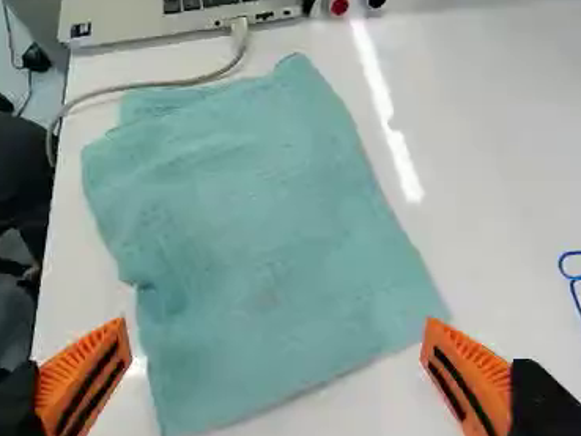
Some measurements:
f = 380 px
Camera-to-spot at pixel column 150, row 2 range?
Answer:
36.3 cm
checking depth order, the spot at pixel column 194, row 274 or the spot at pixel column 485, row 243 nearer the camera?
Answer:
the spot at pixel column 194, row 274
Is the spot at pixel column 54, row 287 nearer the camera than the spot at pixel column 562, row 71, or is it the reverse?
Answer:
the spot at pixel column 54, row 287
Kindly provide the distance between the spot at pixel column 562, row 71 and the spot at pixel column 54, row 287.
Answer:
42.7 cm
Depth reading at the spot at pixel column 129, row 403?
Answer:
20.2 cm
Is the spot at pixel column 270, row 200 less than 10 cm from the camera?
Answer:
no
In three-dimensional space, how far apart are the spot at pixel column 150, row 2 and the spot at pixel column 270, row 200?
Answer:
25.8 cm
